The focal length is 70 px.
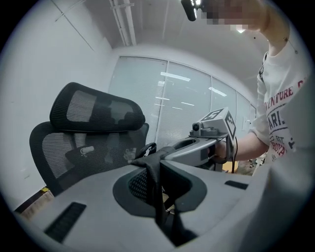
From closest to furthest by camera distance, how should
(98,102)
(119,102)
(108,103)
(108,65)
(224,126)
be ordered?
(224,126) → (98,102) → (108,103) → (119,102) → (108,65)

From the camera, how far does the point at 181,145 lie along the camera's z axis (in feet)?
0.53

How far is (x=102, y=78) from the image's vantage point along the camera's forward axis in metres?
1.17

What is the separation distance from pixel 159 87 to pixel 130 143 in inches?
49.41

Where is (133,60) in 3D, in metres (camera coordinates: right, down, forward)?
(-0.506, -1.362, 1.225)

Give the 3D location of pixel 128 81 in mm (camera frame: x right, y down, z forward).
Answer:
(-558, -829, 1257)

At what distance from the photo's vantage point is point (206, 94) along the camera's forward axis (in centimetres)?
139.8

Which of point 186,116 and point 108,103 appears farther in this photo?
point 186,116

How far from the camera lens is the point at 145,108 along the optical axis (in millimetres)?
1321

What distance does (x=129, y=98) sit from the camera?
1283 mm

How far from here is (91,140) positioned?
0.23 metres

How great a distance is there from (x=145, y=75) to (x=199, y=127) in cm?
151.0

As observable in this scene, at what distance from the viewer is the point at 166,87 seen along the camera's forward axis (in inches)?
52.23

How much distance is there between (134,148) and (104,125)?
0.661 ft

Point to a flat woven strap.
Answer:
(153,172)

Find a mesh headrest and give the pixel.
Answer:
(96, 113)

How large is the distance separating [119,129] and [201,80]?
74.35 inches

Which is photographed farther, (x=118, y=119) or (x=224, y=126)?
(x=118, y=119)

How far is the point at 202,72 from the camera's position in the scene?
1.36 meters
